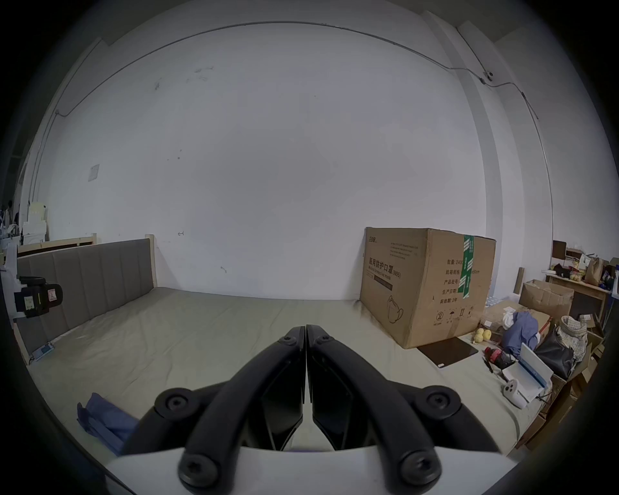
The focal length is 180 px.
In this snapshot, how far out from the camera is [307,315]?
92.2cm

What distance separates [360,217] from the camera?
3.830 feet

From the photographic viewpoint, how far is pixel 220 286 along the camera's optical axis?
1.120 metres

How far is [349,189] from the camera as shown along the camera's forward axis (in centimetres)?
114.0

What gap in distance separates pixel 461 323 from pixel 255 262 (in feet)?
3.979

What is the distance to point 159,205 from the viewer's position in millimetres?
1011

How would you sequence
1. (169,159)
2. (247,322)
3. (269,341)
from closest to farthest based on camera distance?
1. (269,341)
2. (247,322)
3. (169,159)

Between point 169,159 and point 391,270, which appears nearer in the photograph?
point 391,270

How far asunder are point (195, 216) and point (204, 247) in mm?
225

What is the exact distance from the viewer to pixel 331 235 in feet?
3.812

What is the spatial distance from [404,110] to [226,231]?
1.661 metres

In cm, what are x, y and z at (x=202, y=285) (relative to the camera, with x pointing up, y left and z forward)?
(-25.7, 73.6, 110.6)

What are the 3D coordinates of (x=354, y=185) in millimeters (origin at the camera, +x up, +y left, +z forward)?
(409, -294, 1139)

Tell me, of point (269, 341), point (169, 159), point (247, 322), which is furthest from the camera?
point (169, 159)

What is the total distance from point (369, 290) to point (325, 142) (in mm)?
1001

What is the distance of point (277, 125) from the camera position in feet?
3.425

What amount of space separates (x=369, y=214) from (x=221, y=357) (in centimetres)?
113.8

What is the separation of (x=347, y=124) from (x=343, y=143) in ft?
0.555

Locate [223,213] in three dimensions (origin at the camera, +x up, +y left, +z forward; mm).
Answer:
(220, 550, 1076)

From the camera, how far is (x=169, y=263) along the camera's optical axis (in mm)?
1063

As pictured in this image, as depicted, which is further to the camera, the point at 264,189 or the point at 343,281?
the point at 343,281

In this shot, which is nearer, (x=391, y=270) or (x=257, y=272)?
(x=391, y=270)

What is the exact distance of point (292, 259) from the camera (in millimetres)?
1152
